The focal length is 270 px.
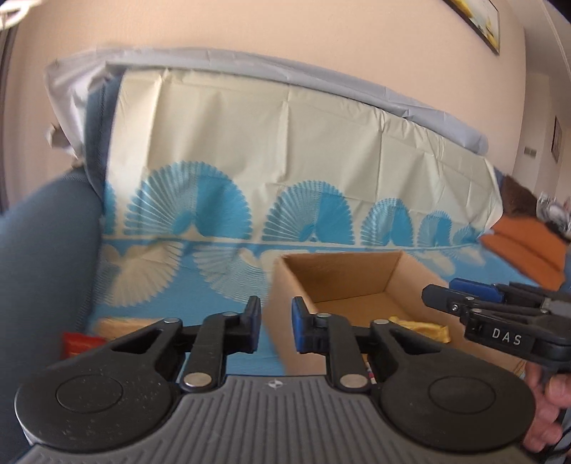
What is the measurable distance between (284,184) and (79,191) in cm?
46.0

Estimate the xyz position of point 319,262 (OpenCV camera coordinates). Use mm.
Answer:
(68, 39, 433)

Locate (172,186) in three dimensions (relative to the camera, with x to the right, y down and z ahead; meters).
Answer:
(-0.210, -0.104, 0.493)

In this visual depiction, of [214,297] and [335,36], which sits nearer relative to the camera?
[214,297]

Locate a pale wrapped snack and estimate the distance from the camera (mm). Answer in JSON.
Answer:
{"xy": [121, 323], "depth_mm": 315}

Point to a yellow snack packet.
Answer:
(425, 327)

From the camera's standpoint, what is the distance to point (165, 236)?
0.476m

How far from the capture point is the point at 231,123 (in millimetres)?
553

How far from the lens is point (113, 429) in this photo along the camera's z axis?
36 mm

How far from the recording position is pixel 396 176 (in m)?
0.781

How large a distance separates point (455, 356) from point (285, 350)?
0.323 meters

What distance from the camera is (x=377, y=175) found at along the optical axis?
0.745 meters

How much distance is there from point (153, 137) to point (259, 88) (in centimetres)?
28.1

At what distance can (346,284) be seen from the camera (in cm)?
48.3

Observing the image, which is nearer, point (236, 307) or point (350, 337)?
point (350, 337)

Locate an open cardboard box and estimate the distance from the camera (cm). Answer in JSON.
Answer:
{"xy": [343, 282], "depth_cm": 47.6}

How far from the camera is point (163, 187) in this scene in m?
0.482

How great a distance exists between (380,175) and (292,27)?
559mm

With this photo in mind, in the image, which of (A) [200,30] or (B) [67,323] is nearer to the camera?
(B) [67,323]

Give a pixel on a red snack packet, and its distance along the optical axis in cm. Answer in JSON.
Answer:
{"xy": [77, 343], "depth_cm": 23.5}

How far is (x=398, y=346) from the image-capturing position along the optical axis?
7.5cm
